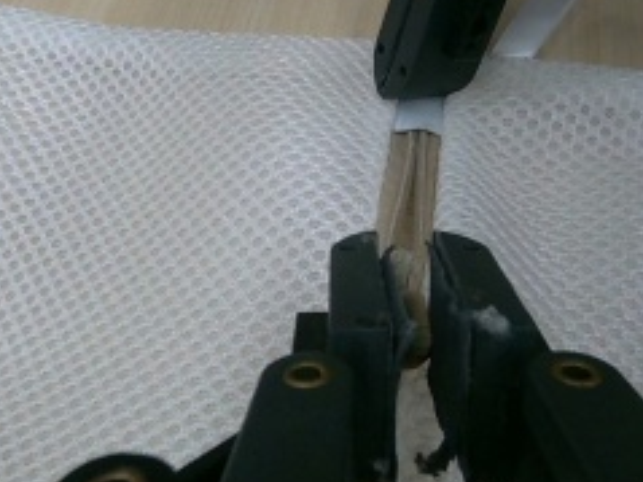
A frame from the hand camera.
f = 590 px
Q1. How far from the beige zipper located at 410,187 is the point at 326,146, in millimetres? Number only.
A1. 26

Q2. Please report the distance between the lens and the point at 620,87. Measure in millimetres. Number only.
A2. 147

Q3. What's the distance to the beige zipper located at 410,187 from the camera position, in millimetres? Number only.
A3. 150

Q4. Can you measure the point at 523,176 to the point at 620,87, in millimetres? Number only.
A4. 36

Q5. Work out how far the point at 265,351 is from the camera's viewpoint. Measure in millimetres. Number only.
A5. 139

Q6. How distant is the point at 154,286 from the point at 265,351, in millimetres? Number only.
A6. 34

